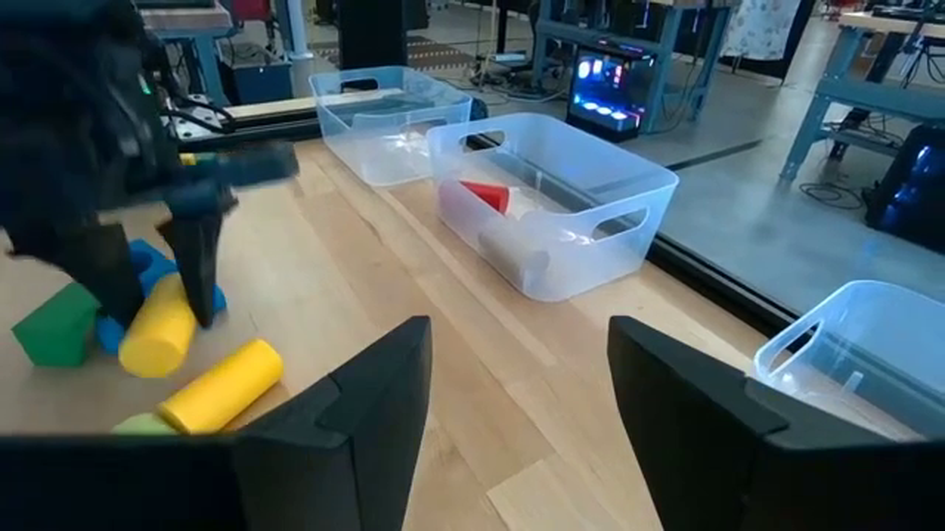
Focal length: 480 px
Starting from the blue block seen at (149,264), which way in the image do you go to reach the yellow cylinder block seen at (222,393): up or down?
down
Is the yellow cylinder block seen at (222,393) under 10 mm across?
no
